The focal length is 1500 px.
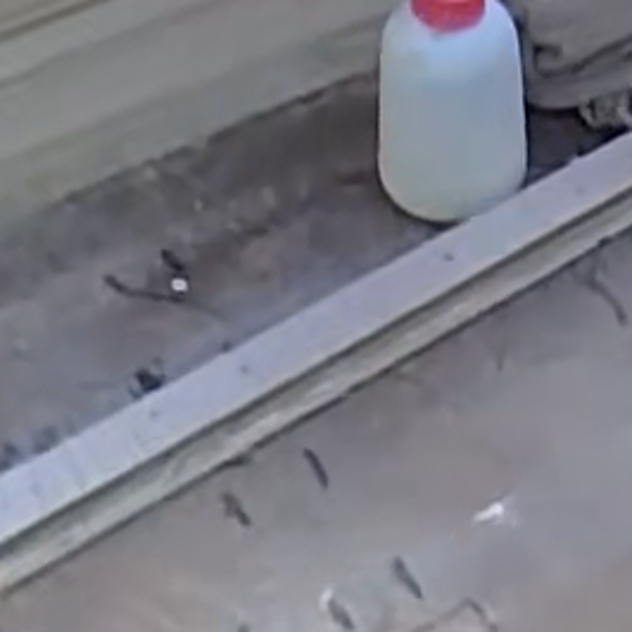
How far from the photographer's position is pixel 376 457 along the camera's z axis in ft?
1.891

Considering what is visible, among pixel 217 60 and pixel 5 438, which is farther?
pixel 217 60

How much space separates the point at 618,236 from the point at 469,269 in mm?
70

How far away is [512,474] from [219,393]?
11.5cm

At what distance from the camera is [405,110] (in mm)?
607

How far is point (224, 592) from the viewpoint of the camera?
54.1 centimetres

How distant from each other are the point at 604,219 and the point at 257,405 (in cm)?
17.2

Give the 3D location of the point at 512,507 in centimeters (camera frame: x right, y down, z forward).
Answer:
(7.2, 7.0, 55.0)

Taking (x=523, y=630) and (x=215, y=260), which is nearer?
(x=523, y=630)

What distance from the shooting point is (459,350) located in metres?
0.603

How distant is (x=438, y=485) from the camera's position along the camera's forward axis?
0.563m

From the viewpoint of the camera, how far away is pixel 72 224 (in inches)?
25.80

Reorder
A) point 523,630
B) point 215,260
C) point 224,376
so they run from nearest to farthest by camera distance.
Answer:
point 523,630 → point 224,376 → point 215,260

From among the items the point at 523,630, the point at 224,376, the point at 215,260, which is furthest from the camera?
the point at 215,260

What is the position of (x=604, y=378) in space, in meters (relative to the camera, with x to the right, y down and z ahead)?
(0.114, 0.025, 0.586)

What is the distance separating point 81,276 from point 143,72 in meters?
0.111

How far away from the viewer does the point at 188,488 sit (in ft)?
1.873

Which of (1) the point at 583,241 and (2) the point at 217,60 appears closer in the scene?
(1) the point at 583,241

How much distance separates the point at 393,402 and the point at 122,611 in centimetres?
13.1

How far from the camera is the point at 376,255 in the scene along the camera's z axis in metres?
0.621

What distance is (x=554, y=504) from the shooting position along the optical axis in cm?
55.1

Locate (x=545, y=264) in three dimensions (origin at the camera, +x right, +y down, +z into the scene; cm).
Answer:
(9.6, -2.1, 62.2)

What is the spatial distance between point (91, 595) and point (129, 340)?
4.64 inches
